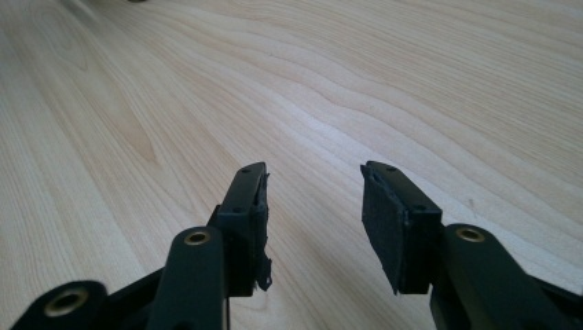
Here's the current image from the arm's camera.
| the spot at pixel (323,103) depth value | 7.6 in |
| the spot at pixel (17,233) depth value | 7.3 in |
| the spot at pixel (114,30) depth value | 11.2 in |
| the spot at pixel (266,131) depth value | 7.4 in |
| the spot at pixel (242,120) depth value | 7.8 in |
